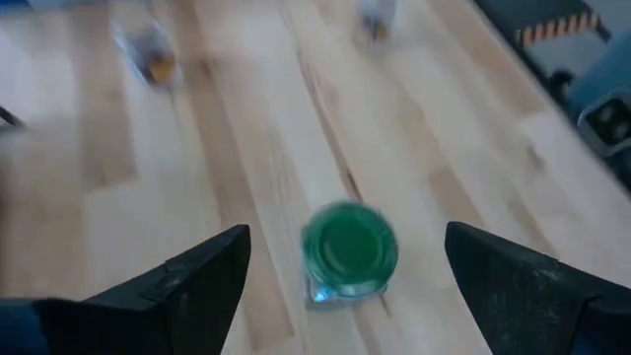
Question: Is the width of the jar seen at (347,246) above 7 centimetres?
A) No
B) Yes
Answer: A

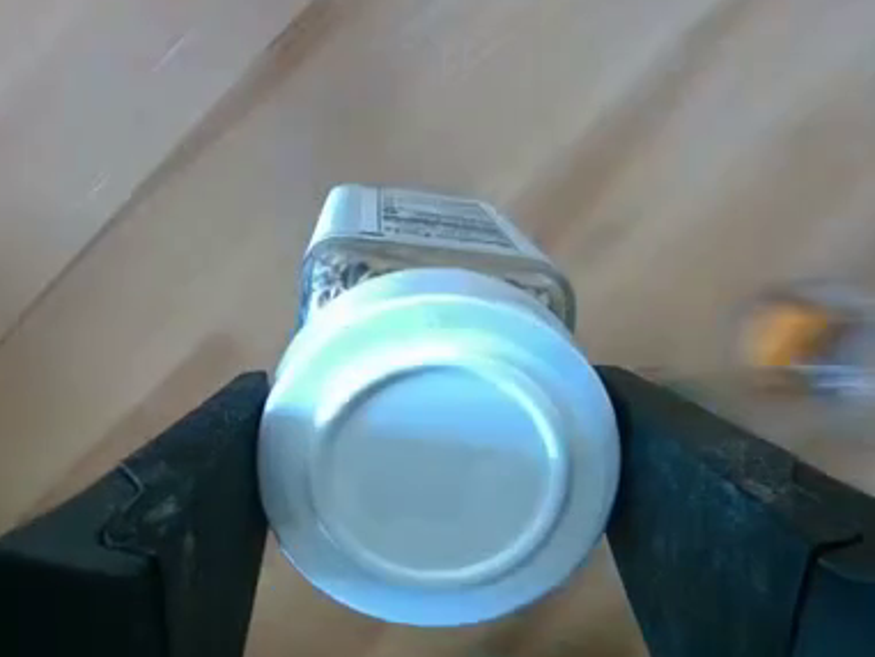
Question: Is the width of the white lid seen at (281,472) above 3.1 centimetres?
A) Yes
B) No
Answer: A

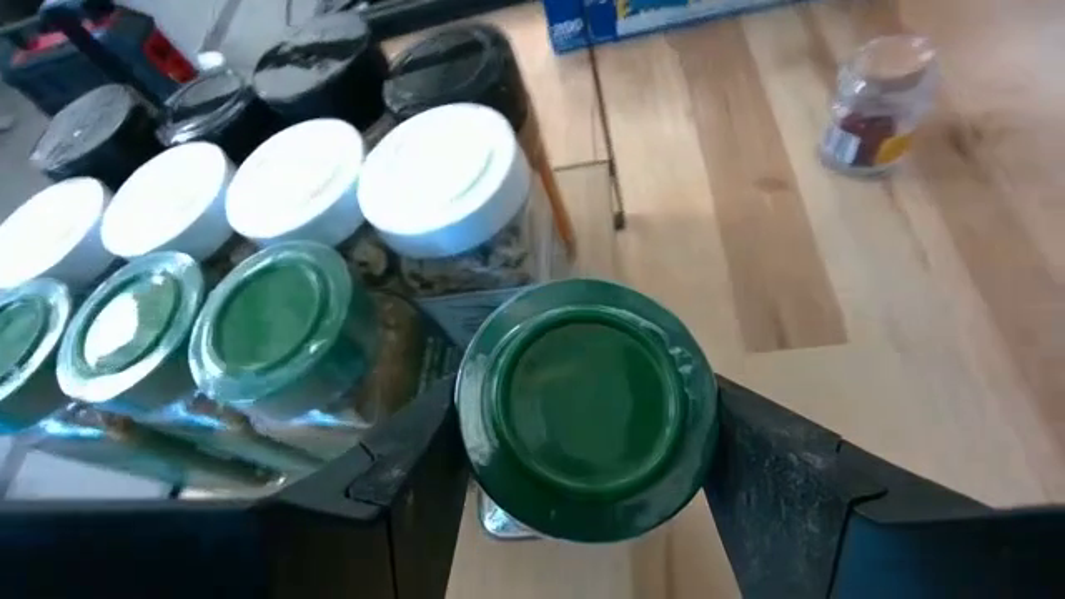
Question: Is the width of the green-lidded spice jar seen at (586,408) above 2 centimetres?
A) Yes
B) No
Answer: A

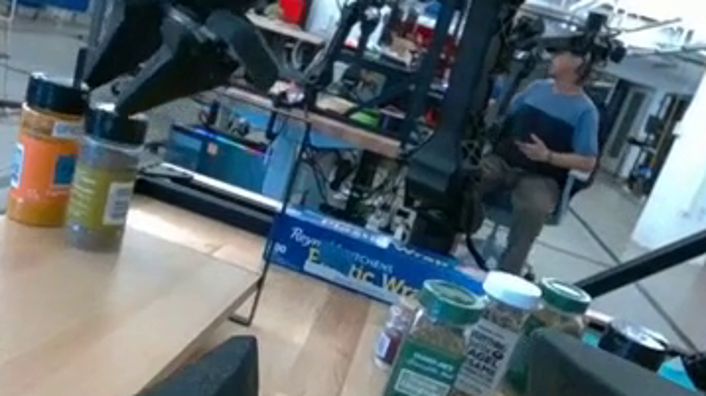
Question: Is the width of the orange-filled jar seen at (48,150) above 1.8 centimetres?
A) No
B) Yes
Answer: B

